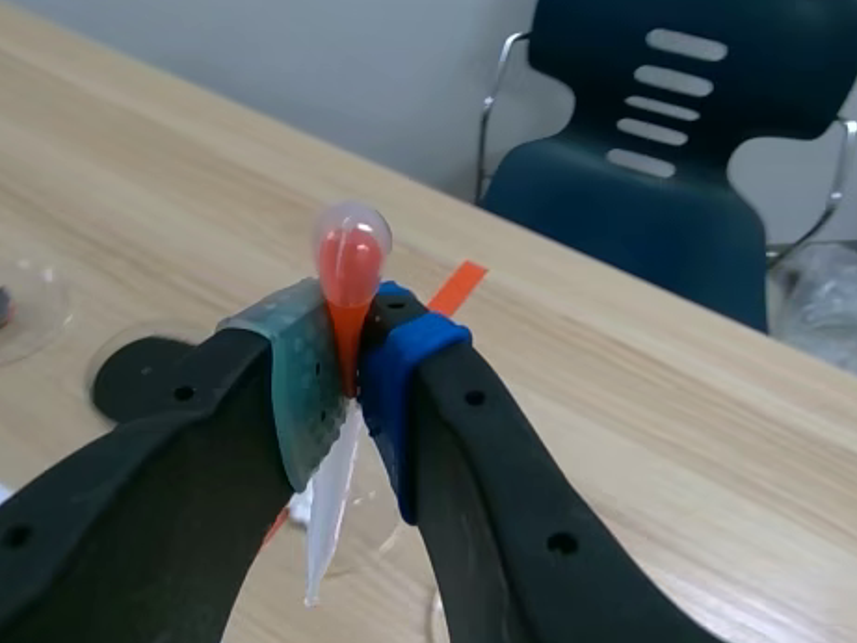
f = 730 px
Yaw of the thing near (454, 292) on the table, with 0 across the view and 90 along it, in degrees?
About 59 degrees.
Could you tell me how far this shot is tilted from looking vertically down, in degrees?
About 42 degrees.
